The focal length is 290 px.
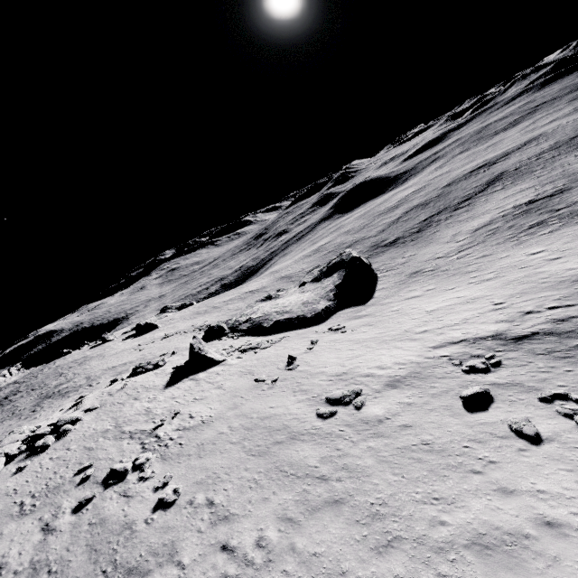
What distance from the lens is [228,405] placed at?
726 inches

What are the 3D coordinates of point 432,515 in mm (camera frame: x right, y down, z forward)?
(4311, 6813, 8703)

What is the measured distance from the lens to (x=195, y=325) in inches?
2221

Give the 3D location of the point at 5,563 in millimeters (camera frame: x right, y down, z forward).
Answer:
(-10884, 10537, 11109)

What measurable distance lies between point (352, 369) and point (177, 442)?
11218mm

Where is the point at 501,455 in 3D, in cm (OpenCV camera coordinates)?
(734, 575, 997)

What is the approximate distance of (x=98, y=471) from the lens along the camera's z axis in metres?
15.1

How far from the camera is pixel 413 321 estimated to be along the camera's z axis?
24.2 meters

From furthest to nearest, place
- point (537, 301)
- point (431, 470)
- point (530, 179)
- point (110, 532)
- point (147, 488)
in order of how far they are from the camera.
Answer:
point (530, 179), point (537, 301), point (147, 488), point (110, 532), point (431, 470)

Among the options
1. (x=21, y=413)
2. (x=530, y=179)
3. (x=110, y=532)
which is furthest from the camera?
(x=530, y=179)

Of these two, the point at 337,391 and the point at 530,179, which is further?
the point at 530,179

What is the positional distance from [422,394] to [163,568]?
12.5 metres

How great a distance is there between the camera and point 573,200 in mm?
34375

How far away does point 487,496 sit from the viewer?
28.8ft

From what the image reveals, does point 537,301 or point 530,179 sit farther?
point 530,179

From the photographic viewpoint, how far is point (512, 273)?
25.5m

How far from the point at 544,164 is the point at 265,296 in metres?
54.4

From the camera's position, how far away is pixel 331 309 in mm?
37250

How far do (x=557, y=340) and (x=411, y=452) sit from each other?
11.2m

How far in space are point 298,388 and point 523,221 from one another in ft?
123

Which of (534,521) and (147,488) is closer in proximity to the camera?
(534,521)

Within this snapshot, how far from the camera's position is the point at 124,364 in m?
40.3

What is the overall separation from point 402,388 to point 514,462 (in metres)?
5.98
